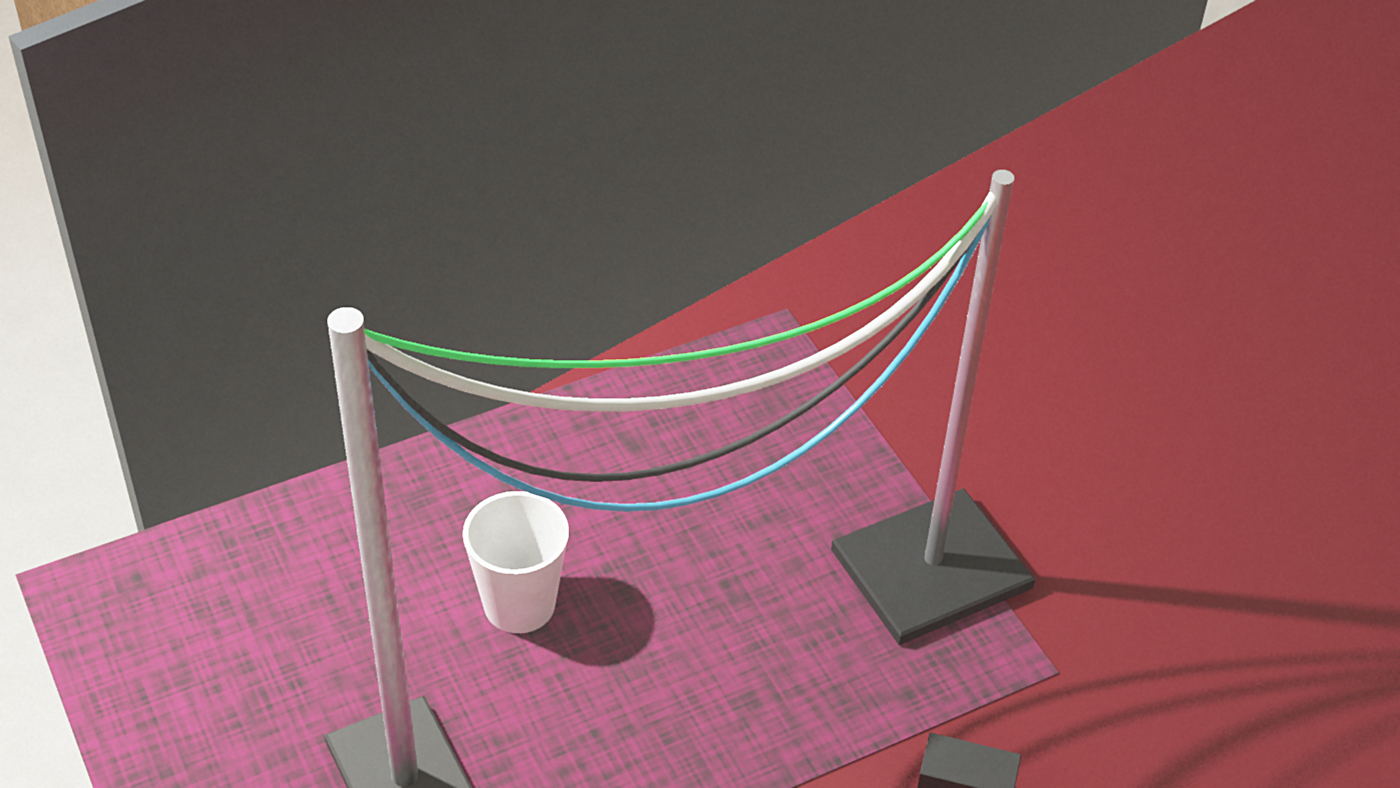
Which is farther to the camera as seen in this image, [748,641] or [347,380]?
[748,641]

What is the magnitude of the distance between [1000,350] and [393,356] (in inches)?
28.77

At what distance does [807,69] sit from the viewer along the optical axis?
2188mm

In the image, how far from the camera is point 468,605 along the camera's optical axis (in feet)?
5.05

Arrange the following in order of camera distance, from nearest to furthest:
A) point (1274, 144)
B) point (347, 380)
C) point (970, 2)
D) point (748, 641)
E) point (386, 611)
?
point (347, 380) → point (386, 611) → point (748, 641) → point (1274, 144) → point (970, 2)

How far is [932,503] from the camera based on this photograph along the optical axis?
5.246 ft

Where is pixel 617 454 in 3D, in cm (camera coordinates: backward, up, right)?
(-164.2, -4.7, -6.4)

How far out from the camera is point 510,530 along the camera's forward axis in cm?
152.2

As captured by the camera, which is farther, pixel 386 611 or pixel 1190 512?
pixel 1190 512

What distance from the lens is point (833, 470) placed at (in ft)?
5.37

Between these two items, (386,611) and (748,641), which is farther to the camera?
(748,641)

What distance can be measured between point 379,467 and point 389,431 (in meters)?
0.93

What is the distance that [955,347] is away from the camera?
68.30 inches

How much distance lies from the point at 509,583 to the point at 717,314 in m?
0.38

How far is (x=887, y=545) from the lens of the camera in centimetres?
157.0

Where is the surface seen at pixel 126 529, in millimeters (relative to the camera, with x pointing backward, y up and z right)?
(-2469, -159, -673)

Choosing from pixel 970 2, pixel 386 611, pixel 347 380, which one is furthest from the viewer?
pixel 970 2

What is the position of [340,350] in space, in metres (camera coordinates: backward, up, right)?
(-1.105, 0.023, -0.189)

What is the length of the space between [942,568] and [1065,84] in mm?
1141

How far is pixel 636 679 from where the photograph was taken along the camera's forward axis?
149.9 cm

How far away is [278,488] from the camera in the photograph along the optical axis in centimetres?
160.8

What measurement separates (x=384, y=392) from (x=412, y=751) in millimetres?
721

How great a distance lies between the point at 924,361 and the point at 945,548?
20.9cm
